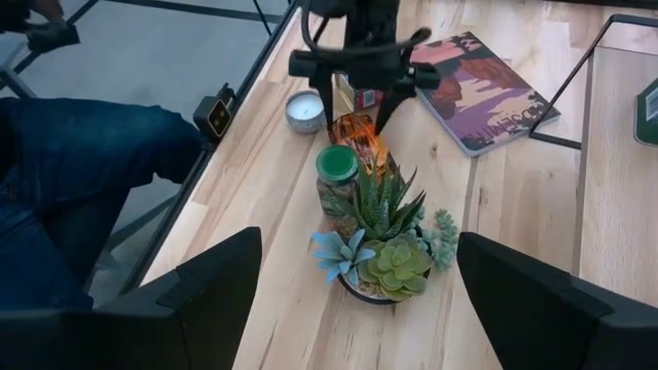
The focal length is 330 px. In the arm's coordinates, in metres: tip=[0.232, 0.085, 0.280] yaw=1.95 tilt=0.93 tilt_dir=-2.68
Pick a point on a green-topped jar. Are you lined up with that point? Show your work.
Green-topped jar: at (336, 162)
Spot straight below the gripper: (368, 349)
Offset right in the picture ≈ -0.023 m
Offset up in the picture ≈ 0.162 m
Picture right, in the arm's axes = (cos(yaw), sin(yaw)) = (cos(1.95), sin(1.95)) = (-0.370, 0.929)
Picture up, in the arm's axes = (-sin(yaw), cos(yaw)) = (-0.929, -0.370)
Move = offset right × picture right + offset up × picture up = -0.023 × (-0.370, 0.929) + 0.162 × (-0.929, -0.370) = (-0.142, -0.081) m
Goal = tip + move = (0.232, 0.085) + (-0.142, -0.081) = (0.090, 0.004) m
Length of the move = √((-0.142)² + (-0.081)²) = 0.163 m
Lined up (within 0.02 m)? 0.163 ≥ 0.02, so no
